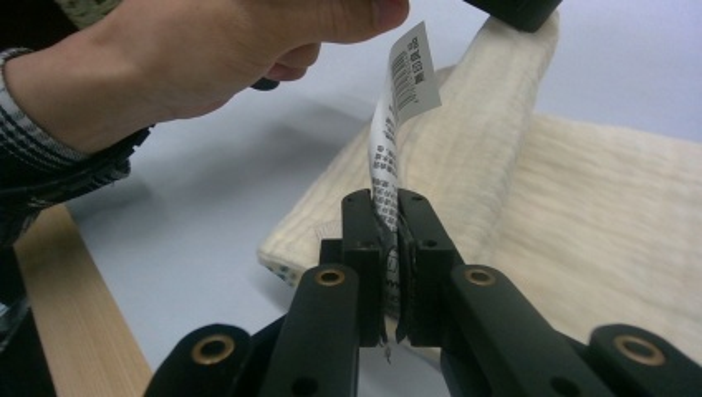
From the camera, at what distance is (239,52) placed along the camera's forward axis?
0.490 ft

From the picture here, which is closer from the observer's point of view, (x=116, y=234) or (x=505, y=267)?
(x=505, y=267)

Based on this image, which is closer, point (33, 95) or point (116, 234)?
point (33, 95)

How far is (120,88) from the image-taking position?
16.3 cm

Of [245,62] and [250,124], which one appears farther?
[250,124]

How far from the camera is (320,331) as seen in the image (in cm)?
5.7

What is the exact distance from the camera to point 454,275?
0.234 feet

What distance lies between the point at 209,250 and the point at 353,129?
0.114 meters

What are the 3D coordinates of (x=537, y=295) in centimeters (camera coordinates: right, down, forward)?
(7.6, 4.0, 14.6)

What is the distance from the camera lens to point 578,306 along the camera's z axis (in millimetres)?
140

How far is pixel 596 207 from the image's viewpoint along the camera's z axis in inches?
6.43

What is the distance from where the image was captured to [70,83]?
16.2 centimetres

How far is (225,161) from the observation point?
9.61 inches

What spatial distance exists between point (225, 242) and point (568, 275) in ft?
0.551

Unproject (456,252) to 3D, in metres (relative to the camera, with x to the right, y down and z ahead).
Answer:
(0.022, 0.011, 0.075)

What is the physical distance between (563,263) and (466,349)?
11.2cm

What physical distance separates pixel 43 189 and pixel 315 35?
16.4cm
